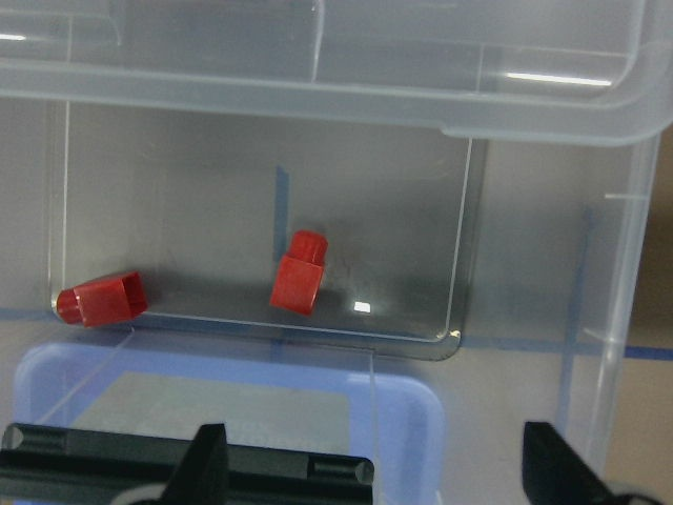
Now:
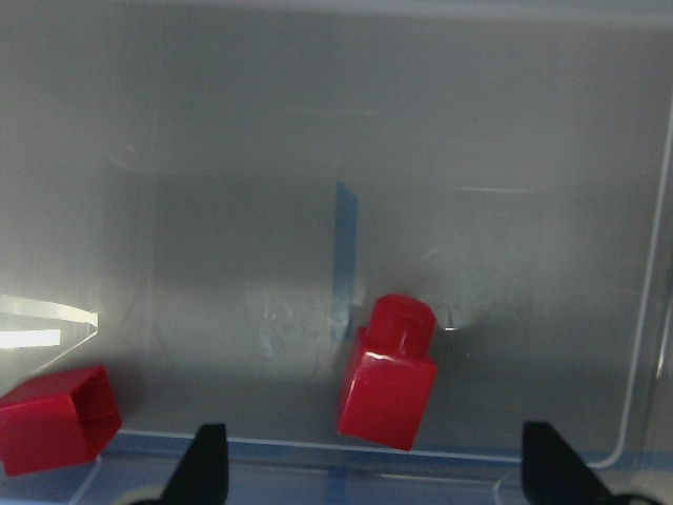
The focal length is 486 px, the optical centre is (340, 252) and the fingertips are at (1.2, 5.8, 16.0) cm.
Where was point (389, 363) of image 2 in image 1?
[298, 264]
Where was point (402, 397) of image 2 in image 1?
[305, 283]
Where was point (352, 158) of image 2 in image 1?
[285, 152]
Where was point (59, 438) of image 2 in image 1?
[116, 305]
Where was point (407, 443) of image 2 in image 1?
[308, 309]
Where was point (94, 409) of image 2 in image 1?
[132, 296]
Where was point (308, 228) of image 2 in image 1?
[259, 192]
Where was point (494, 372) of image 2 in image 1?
[369, 280]
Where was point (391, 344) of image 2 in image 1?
[301, 255]
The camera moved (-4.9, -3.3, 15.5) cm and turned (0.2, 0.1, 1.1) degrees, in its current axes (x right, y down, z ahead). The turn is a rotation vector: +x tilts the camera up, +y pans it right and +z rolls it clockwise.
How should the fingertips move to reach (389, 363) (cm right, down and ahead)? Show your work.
In image 1: (298, 264)
Lens distortion: small
Without the rotation = (298, 264) rotated by (-0.2, -0.1, -1.1) degrees = (297, 267)
Disparity in y = 267 - 363 = -96 px
Pixels from centre = 267 - 252 = 15 px
Depth = (focal length * move down - pixels from centre * move ahead) / disparity = (486 * (-3.3) - 15 * 15.5) / (-96) = (-1603.8 - 232.5) / (-96) = -1836.3 / (-96) = 19.1 cm
Right of the camera = (x - centre x) * depth / focal length = (389 - 340) * 19.1 / 486 = 1.9 cm
Down from the camera = (y - centre y) * depth / focal length = (363 - 252) * 19.1 / 486 = 4.4 cm
From the fingertips = (right, down, depth) - fingertips = (1.9, 4.4, 19.1) - (1.2, 5.8, 16.0) = (0.7, -1.4, 3.1) cm
Between the fingers? no
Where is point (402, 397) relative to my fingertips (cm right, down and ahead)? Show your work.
In image 1: (305, 283)
Lens distortion: small
Without the rotation = (305, 283) rotated by (-0.2, -0.1, -1.1) degrees = (305, 285)
Disparity in y = 285 - 397 = -112 px
Pixels from centre = 285 - 252 = 33 px
Depth = (focal length * move down - pixels from centre * move ahead) / disparity = (486 * (-3.3) - 33 * 15.5) / (-112) = (-1603.8 - 511.5) / (-112) = -2115.3 / (-112) = 18.9 cm
Right of the camera = (x - centre x) * depth / focal length = (402 - 340) * 18.9 / 486 = 2.4 cm
Down from the camera = (y - centre y) * depth / focal length = (397 - 252) * 18.9 / 486 = 5.6 cm
From the fingertips = (right, down, depth) - fingertips = (2.4, 5.6, 18.9) - (1.2, 5.8, 16.0) = (1.2, -0.2, 2.9) cm
Between the fingers? no
